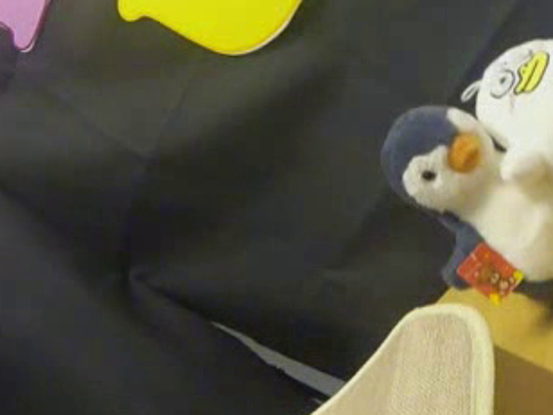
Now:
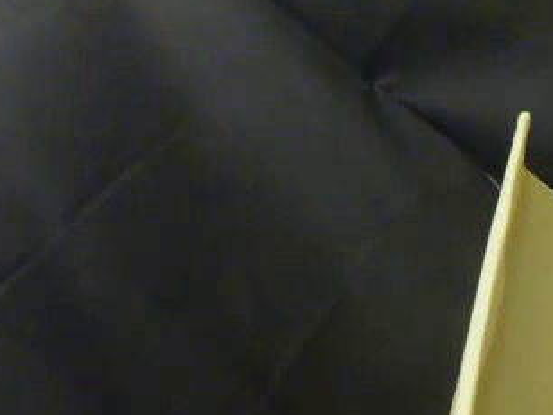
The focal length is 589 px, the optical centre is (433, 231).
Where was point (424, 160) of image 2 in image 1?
[182, 337]
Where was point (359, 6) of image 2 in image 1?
[96, 203]
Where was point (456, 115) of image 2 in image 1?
[196, 292]
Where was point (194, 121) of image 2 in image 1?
out of view
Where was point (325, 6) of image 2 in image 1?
[72, 206]
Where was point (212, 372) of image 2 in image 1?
out of view
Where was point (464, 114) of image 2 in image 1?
[201, 289]
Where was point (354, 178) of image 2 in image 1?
[114, 356]
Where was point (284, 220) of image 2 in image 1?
[62, 399]
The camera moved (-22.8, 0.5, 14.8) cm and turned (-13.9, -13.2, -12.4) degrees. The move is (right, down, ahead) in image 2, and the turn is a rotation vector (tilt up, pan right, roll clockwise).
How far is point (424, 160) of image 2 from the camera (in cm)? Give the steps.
Same point in image 1: (182, 337)
Lens distortion: too large to triangulate
Estimated depth ≈ 94.1 cm
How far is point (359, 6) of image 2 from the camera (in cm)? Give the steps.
Same point in image 1: (96, 203)
Lens distortion: too large to triangulate
Estimated depth ≈ 89.8 cm
